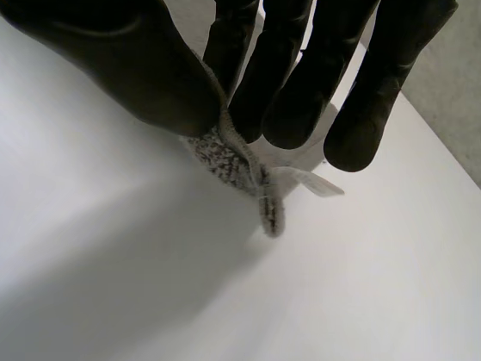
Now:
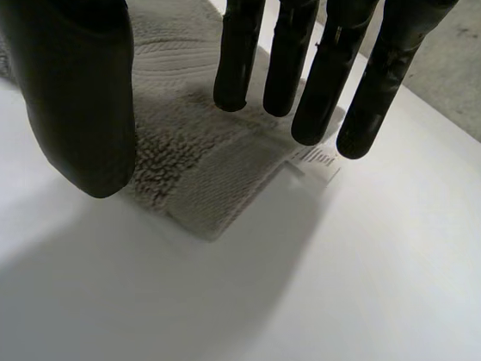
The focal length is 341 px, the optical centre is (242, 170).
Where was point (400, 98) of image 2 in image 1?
[416, 137]
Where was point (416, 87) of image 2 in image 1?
[436, 127]
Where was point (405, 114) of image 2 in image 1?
[414, 153]
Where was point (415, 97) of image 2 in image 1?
[432, 136]
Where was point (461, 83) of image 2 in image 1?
[474, 133]
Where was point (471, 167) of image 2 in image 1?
[451, 208]
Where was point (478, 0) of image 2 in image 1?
out of view
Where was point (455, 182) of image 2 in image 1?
[428, 219]
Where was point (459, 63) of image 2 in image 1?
[477, 117]
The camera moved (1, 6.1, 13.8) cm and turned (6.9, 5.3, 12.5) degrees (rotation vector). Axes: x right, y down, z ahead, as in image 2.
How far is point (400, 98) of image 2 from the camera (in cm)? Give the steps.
In image 1: (416, 137)
Lens distortion: small
With the camera's turn undone = (416, 137) rotated by (-6.9, -5.3, -12.5) degrees = (370, 147)
Shift in y = 147 - 98 = 49 px
Pixels from centre = 147 - 170 = -23 px
Depth = (focal length * move down - pixels from centre * move ahead) / shift = (341 * 6.1 - (-23) * 13.8) / 49 = (2080.1 - (-317.4)) / 49 = 2397.5 / 49 = 48.9 cm
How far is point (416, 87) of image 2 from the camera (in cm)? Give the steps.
In image 1: (436, 127)
Lens distortion: small
With the camera's turn undone = (436, 127) rotated by (-6.9, -5.3, -12.5) degrees = (385, 134)
Shift in y = 134 - 87 = 47 px
Pixels from centre = 134 - 170 = -36 px
Depth = (focal length * move down - pixels from centre * move ahead) / shift = (341 * 6.1 - (-36) * 13.8) / 47 = (2080.1 - (-496.8)) / 47 = 2576.9 / 47 = 54.8 cm
